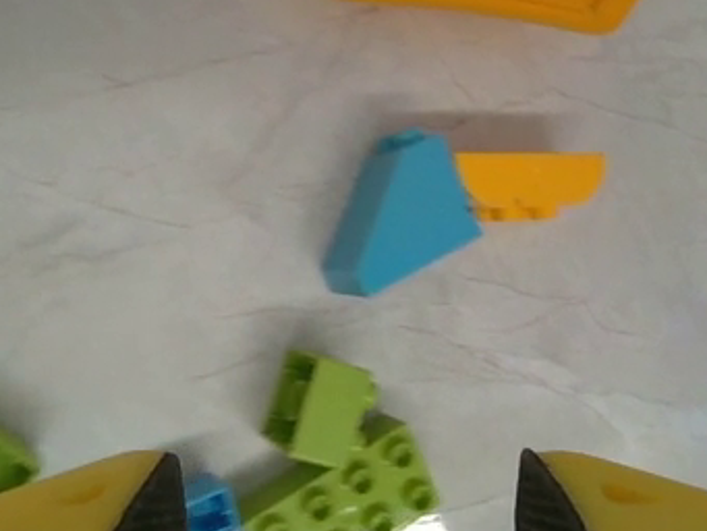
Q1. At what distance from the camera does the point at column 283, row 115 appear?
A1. About 11.1 inches.

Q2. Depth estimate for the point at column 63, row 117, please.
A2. About 10.0 inches.

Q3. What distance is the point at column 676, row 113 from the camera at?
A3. About 13.8 inches.

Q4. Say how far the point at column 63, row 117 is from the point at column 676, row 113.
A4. About 10.0 inches.

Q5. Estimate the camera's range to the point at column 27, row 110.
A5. About 9.8 inches.

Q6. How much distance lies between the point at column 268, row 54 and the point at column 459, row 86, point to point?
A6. About 3.0 inches.

